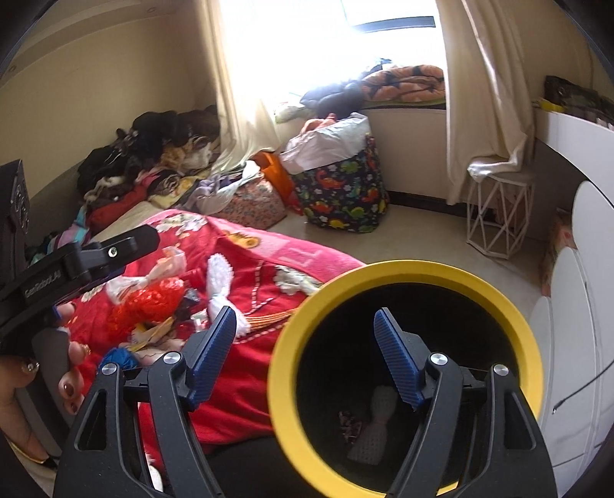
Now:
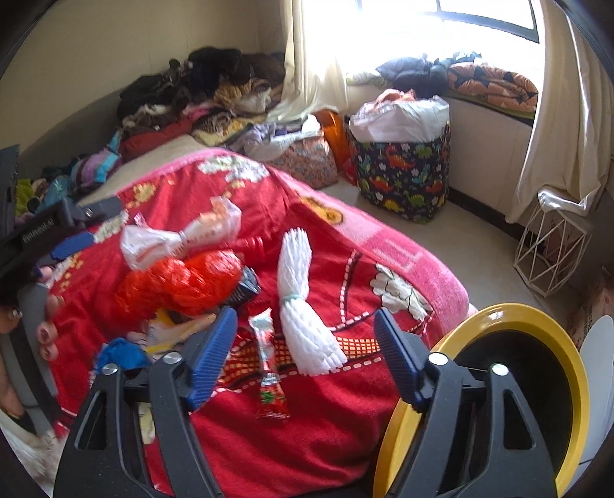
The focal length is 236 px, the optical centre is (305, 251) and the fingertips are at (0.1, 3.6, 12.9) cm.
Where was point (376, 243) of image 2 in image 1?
[282, 253]
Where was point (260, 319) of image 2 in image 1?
[197, 315]
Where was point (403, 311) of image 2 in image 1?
[298, 292]
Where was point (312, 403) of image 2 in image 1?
[234, 362]
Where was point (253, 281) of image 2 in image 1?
[195, 295]
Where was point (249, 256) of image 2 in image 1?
[193, 281]
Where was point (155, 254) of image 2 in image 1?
[130, 292]
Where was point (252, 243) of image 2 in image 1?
[193, 272]
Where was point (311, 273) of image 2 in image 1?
[234, 283]
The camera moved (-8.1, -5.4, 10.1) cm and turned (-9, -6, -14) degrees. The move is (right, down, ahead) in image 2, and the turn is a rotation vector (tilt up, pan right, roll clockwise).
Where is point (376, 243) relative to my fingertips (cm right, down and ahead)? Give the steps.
In image 1: (282, 253)
Lens distortion: small
Without the rotation = (282, 253) rotated by (9, 6, 14) degrees = (311, 213)
Shift in x = 311 - 376 = -65 px
Pixels from centre = 311 - 305 = 6 px
Depth = (focal length · move right - pixels from centre · move ahead) / shift = (236 · (-8.1) - 6 · 10.1) / (-65) = (-1911.6 - 60.6) / (-65) = -1972.2 / (-65) = 30.3 cm
Right of the camera ≈ 9.4 cm
Down from the camera ≈ -1.0 cm
Offset = (right, down, depth) - fingertips = (9.4, -1.0, 30.3) - (0.1, 3.6, 12.9) = (9.3, -4.6, 17.4) cm
Between the fingers? no
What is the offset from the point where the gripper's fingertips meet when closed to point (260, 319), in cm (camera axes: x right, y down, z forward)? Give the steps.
In image 1: (197, 315)
Lens distortion: large, but it mostly cancels out here
Without the rotation = (197, 315) rotated by (9, 6, 14) degrees = (220, 252)
Shift in y = 252 - 319 = -67 px
Pixels from centre = 252 - 251 = 1 px
Depth = (focal length · move down - pixels from centre · move ahead) / shift = (236 · (-5.4) - 1 · 10.1) / (-67) = (-1274.4 - 10.1) / (-67) = -1284.5 / (-67) = 19.2 cm
Right of the camera ≈ -3.8 cm
Down from the camera ≈ 5.7 cm
Offset = (right, down, depth) - fingertips = (-3.8, 5.7, 19.2) - (0.1, 3.6, 12.9) = (-3.9, 2.1, 6.3) cm
Between the fingers? no
